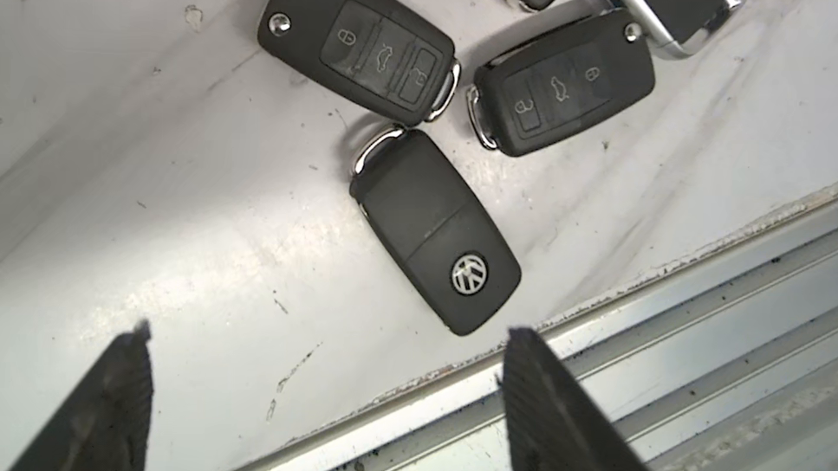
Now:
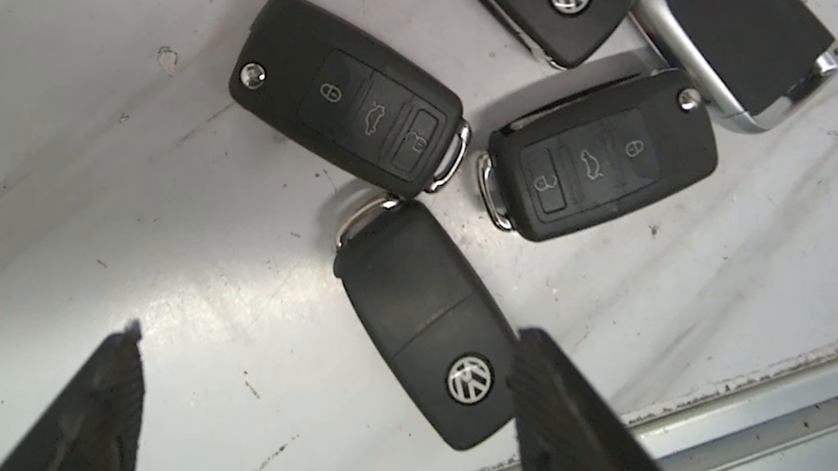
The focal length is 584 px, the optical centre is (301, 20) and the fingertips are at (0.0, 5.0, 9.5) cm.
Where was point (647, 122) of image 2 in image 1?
[601, 52]
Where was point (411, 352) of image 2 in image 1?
[420, 256]
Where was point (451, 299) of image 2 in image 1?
[451, 209]
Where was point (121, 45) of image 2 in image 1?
[151, 5]
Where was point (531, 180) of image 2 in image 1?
[512, 105]
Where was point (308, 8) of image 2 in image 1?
out of view
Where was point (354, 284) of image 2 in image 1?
[369, 202]
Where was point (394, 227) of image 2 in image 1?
[400, 152]
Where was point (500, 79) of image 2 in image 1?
[480, 24]
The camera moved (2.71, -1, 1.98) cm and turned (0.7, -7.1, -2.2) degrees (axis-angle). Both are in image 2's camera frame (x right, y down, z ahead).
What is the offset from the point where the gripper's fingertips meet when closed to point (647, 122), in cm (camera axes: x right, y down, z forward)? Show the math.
Match in image 1: (601, 52)
Lens distortion: small
With the camera's turn undone = (601, 52) rotated by (-0.7, 7.1, 2.2) degrees = (698, 76)
Parallax in x = 698 - 647 = 51 px
Pixels from centre = 698 - 301 = 397 px
Depth = (focal length * move right - pixels from centre * move ahead) / parallax = (584 * 2.71 - 397 * 1.98) / 51 = (1582.64 - 786.06) / 51 = 796.58 / 51 = 15.6 cm
Right of the camera ~ 9.2 cm
Down from the camera ~ 2.5 cm
From the fingertips = (right, down, depth) - fingertips = (9.2, 2.5, 15.6) - (0.0, 5.0, 9.5) = (9.2, -2.5, 6.1) cm
Would closing now pinch that exact spot? no
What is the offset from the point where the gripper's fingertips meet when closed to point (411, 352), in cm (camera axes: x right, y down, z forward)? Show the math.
Match in image 1: (420, 256)
Lens distortion: small
With the camera's turn undone = (420, 256) rotated by (-0.7, 7.1, 2.2) degrees = (489, 278)
Parallax in x = 489 - 411 = 78 px
Pixels from centre = 489 - 301 = 188 px
Depth = (focal length * move right - pixels from centre * move ahead) / parallax = (584 * 2.71 - 188 * 1.98) / 78 = (1582.64 - 372.24) / 78 = 1210.4 / 78 = 15.5 cm
Right of the camera ~ 2.9 cm
Down from the camera ~ 8.3 cm
From the fingertips = (right, down, depth) - fingertips = (2.9, 8.3, 15.5) - (0.0, 5.0, 9.5) = (2.9, 3.3, 6.0) cm
Would closing now pinch that exact spot? no
